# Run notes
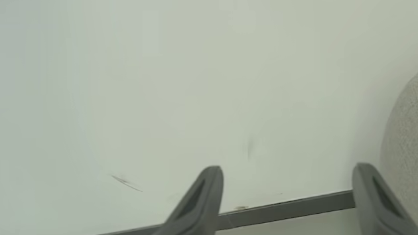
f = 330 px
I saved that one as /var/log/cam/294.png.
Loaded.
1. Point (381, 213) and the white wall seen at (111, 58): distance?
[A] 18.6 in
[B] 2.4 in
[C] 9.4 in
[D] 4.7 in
A
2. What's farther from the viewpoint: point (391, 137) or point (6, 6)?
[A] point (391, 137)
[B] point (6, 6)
B
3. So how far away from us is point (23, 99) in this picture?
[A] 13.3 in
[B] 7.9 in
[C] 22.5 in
C
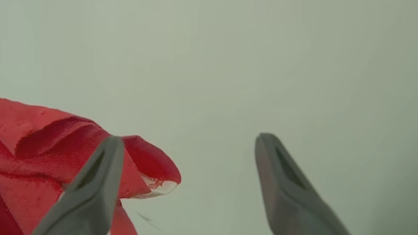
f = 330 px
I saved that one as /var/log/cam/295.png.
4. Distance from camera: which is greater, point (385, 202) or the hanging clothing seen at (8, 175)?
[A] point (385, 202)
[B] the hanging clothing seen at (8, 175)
A
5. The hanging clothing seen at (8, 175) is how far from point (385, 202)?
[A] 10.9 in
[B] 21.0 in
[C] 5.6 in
B
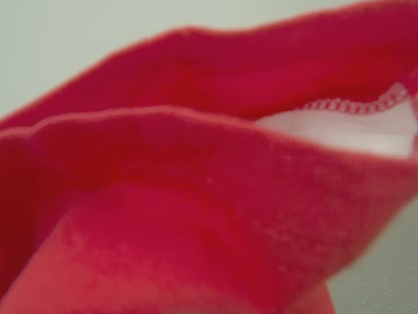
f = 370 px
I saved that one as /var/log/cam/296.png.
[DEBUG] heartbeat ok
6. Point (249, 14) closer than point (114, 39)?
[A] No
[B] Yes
A
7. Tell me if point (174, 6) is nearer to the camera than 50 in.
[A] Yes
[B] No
A
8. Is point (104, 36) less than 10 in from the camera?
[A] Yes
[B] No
B
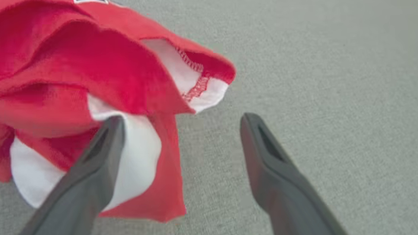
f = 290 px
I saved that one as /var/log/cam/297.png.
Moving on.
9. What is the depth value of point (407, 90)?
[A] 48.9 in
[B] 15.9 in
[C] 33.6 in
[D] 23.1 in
B
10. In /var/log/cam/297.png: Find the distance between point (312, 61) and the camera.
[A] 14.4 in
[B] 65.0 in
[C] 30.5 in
A
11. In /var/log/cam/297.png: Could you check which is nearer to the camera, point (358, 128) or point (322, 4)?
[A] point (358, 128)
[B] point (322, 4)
A
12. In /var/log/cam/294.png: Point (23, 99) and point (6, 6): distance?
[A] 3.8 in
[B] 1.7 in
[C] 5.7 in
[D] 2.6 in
C
